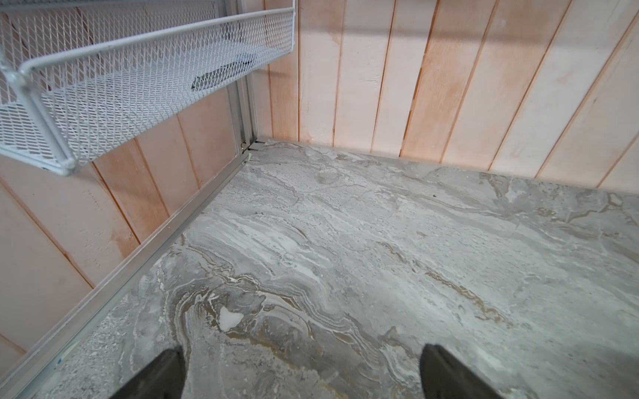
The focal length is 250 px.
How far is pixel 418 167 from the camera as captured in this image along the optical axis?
388mm

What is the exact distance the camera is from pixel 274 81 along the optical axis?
43.1 centimetres

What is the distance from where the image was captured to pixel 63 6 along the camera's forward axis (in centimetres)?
18.8

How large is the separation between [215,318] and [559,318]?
283 mm

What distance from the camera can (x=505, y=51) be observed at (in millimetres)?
343

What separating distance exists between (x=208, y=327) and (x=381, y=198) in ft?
0.783

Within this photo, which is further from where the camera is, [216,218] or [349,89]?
[349,89]

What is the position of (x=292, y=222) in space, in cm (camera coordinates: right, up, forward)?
(-3.3, -2.7, 29.2)

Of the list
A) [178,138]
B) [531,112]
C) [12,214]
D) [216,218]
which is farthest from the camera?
[531,112]

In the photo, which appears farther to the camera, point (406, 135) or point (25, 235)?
point (406, 135)

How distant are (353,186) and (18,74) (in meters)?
0.307

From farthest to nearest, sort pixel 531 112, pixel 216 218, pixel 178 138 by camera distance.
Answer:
pixel 531 112
pixel 178 138
pixel 216 218

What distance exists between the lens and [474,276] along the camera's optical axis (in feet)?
0.791

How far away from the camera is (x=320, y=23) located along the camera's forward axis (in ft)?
1.226

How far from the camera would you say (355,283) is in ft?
0.759

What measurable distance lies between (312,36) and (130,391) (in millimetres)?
425

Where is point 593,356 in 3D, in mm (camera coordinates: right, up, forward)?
(201, -108, 192)

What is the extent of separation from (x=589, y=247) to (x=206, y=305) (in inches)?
15.10

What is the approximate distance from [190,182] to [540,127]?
1.664 feet

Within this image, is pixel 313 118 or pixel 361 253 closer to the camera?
pixel 361 253

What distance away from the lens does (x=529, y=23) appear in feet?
1.071

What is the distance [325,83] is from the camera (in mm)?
412

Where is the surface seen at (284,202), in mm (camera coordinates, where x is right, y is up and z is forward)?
(-46, -4, 322)
